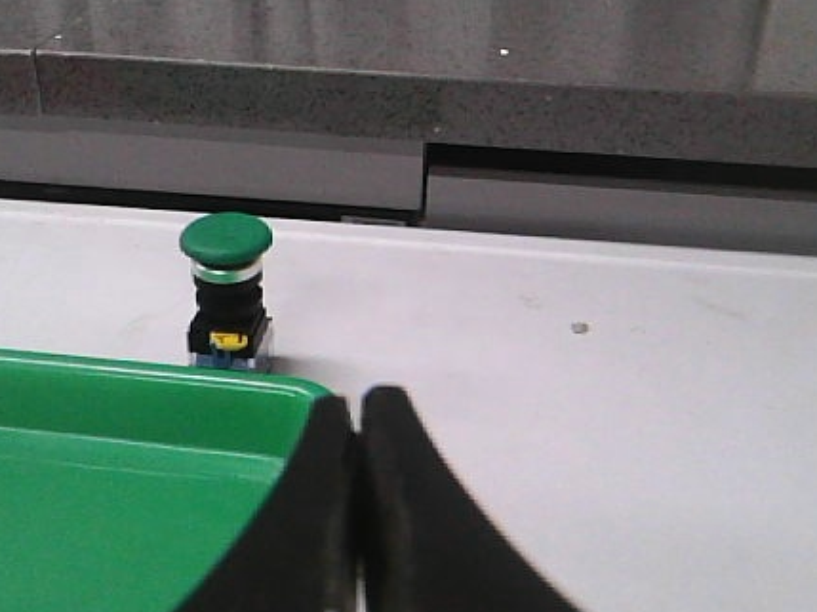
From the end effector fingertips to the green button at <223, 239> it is 11 inches.
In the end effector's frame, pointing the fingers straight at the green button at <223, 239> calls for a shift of 2 inches to the left and 3 inches down.
